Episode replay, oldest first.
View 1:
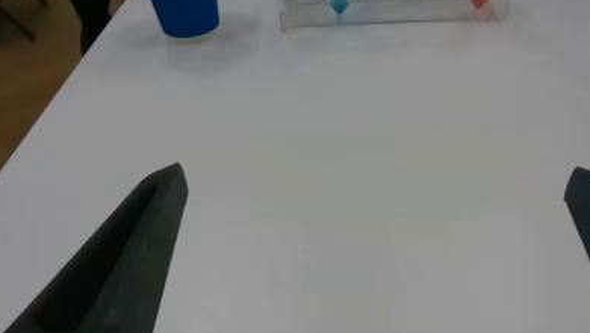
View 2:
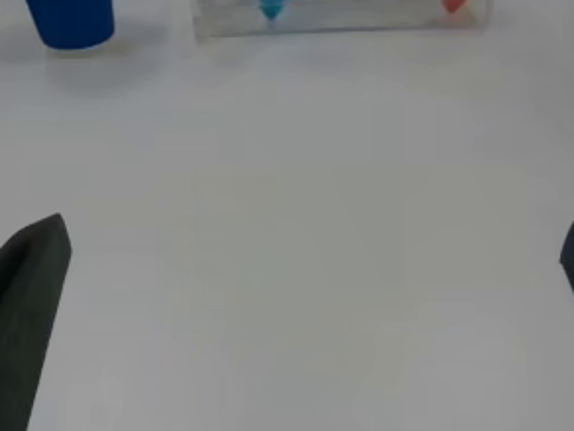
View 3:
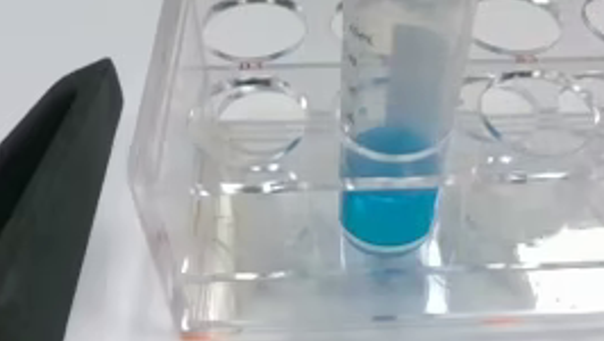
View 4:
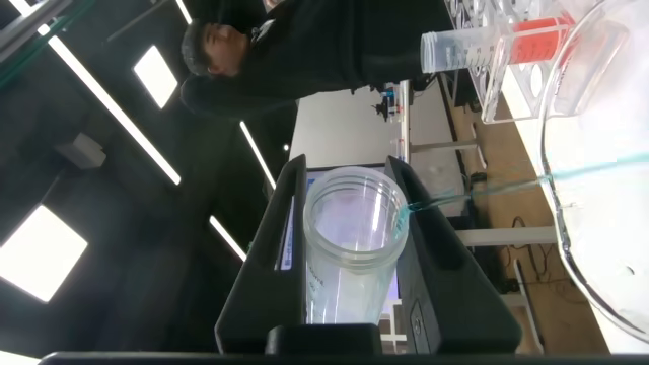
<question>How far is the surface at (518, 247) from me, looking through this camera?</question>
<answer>I'd say 228.7 cm.</answer>
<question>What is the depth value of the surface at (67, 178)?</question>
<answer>It's about 284.4 cm away.</answer>
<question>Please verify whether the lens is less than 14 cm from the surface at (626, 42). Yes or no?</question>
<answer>no</answer>
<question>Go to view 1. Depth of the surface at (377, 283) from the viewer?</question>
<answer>Approximately 26.8 cm.</answer>
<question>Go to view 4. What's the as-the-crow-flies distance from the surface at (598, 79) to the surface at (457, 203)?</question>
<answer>About 343.7 cm apart.</answer>
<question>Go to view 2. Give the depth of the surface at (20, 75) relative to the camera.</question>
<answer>48.3 cm, roughly.</answer>
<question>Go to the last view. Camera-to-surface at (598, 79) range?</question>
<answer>Roughly 23.5 cm from the viewpoint.</answer>
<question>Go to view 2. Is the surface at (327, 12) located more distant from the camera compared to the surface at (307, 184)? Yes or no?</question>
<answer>yes</answer>
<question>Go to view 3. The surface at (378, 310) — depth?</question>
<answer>I'd estimate 21.9 cm.</answer>
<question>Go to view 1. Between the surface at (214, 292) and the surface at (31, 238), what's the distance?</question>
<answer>My estimate is 13.5 cm.</answer>
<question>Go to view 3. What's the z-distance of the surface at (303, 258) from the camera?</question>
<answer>Close to 22.3 cm.</answer>
